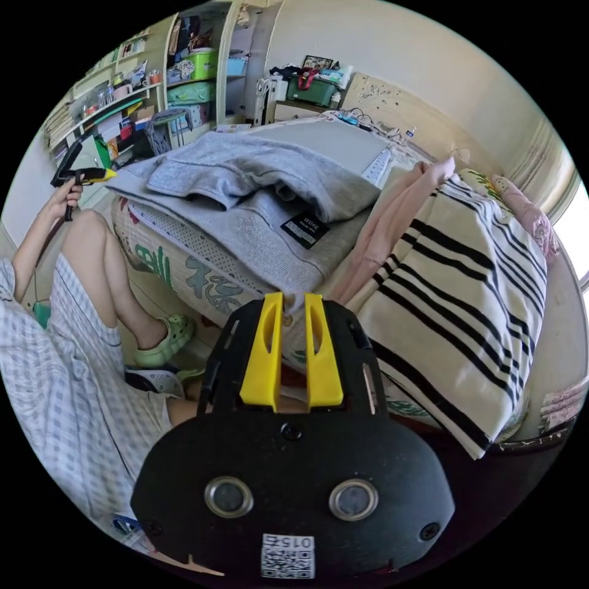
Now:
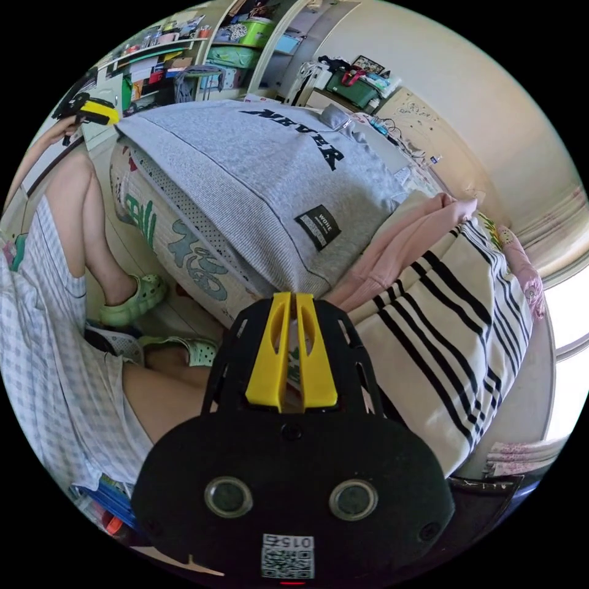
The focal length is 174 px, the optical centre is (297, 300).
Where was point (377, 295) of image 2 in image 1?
[375, 273]
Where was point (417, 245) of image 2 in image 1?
[403, 217]
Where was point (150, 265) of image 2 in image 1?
[173, 307]
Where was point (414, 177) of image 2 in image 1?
[396, 156]
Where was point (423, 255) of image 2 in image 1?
[410, 225]
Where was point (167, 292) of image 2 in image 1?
[194, 329]
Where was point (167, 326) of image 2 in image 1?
[200, 358]
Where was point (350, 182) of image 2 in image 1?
[329, 178]
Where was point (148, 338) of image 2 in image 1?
[185, 373]
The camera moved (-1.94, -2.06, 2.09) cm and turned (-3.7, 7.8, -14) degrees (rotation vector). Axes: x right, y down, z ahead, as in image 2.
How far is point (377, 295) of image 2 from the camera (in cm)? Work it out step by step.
Match in image 1: (375, 273)
Lens distortion: small
With the camera's turn undone = (375, 273) rotated by (3.7, -7.8, 14) degrees = (354, 279)
Shift in x = 354 - 377 = -23 px
Pixels from centre = 354 - 297 = 57 px
Depth = (focal length * move right - pixels from centre * move ahead) / shift = (174 * (-1.94) - 57 * 2.09) / (-23) = (-337.56 - 119.13) / (-23) = -456.69 / (-23) = 19.9 cm
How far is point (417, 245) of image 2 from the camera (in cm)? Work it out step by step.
Match in image 1: (403, 217)
Lens distortion: too large to triangulate
Depth by eye ≈ 22.1 cm
